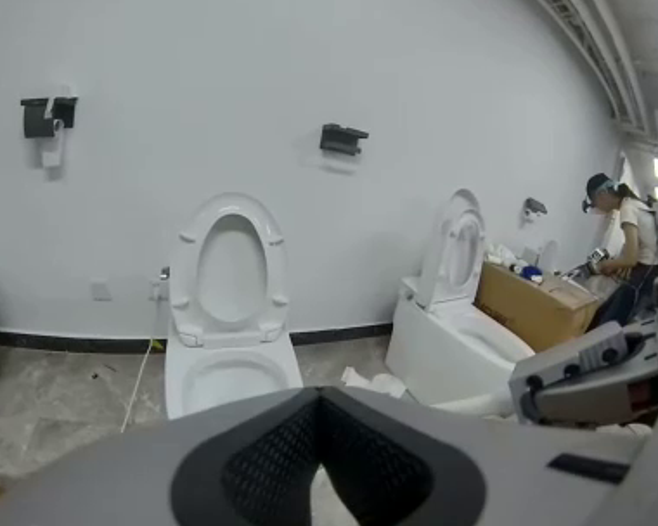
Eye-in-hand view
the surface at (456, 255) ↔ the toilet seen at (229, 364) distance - 100.8 cm.
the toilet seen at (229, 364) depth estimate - 73.4 cm.
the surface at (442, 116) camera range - 116.2 cm.
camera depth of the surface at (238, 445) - 6.1 cm.
